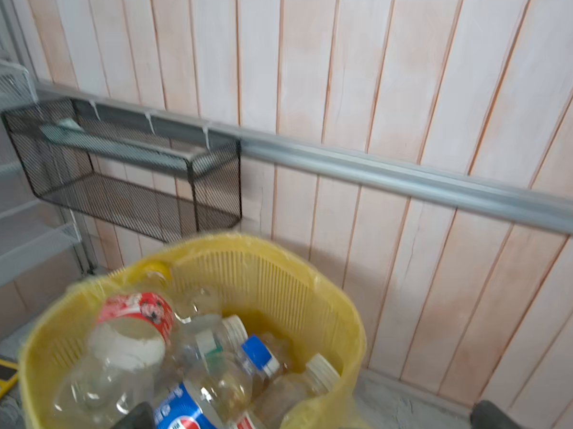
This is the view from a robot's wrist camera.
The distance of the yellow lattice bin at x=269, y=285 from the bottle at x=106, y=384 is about 190 millimetres.
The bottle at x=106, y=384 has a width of 69 millimetres.
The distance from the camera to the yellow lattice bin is 409 millimetres.
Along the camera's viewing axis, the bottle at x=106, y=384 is 283 millimetres out.
